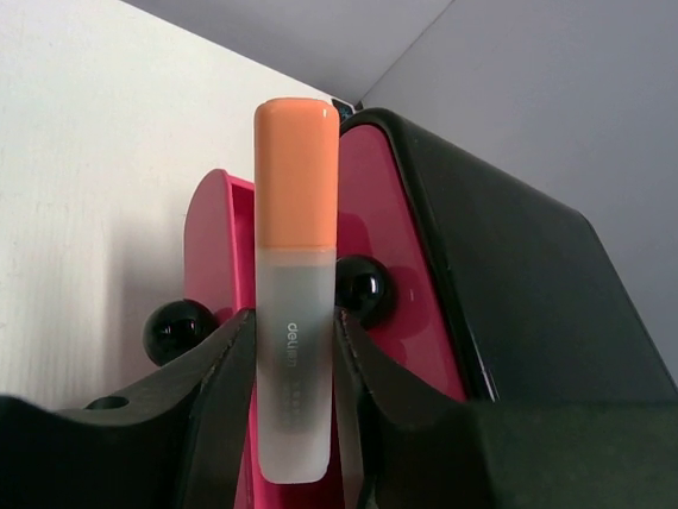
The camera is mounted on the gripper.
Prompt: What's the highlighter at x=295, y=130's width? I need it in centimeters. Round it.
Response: 2 cm.

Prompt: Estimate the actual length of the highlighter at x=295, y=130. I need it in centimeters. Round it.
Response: 11 cm.

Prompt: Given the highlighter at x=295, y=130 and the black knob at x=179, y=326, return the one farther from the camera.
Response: The black knob.

